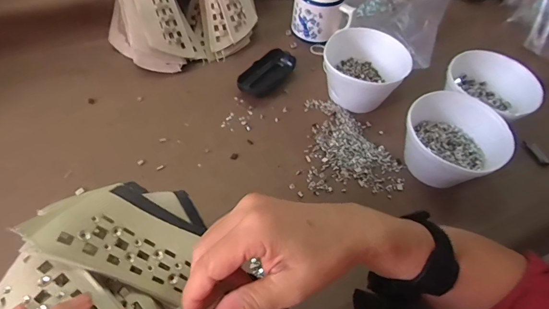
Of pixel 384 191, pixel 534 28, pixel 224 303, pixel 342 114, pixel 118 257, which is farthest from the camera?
pixel 534 28

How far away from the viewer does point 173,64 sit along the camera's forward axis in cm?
60.1

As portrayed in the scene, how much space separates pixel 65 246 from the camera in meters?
0.247

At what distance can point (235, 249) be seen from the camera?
22.4 cm

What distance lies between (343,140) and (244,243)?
35.2 centimetres

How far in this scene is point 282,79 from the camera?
61.8 centimetres

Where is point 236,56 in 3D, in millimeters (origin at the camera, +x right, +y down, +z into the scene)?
(-65, -170, 642)

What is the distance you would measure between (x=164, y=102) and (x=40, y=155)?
18.2cm

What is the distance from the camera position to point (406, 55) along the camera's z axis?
0.568 meters

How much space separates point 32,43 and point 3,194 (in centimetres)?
27.0

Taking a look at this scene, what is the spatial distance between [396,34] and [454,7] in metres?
0.293

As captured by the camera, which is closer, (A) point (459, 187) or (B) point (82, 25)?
(A) point (459, 187)

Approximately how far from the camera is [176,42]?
0.587 meters

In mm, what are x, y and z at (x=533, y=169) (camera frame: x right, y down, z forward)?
(387, 23, 553)

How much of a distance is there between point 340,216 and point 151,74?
1.478 ft

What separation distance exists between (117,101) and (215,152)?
17.8 centimetres

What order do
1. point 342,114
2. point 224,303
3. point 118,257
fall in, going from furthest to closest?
point 342,114, point 118,257, point 224,303

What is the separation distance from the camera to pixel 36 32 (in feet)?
1.953

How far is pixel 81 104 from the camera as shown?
0.559 meters

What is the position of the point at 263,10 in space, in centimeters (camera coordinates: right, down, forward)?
(-2.1, -27.9, 71.9)

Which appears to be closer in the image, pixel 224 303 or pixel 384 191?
pixel 224 303

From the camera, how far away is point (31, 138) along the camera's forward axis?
0.519 m
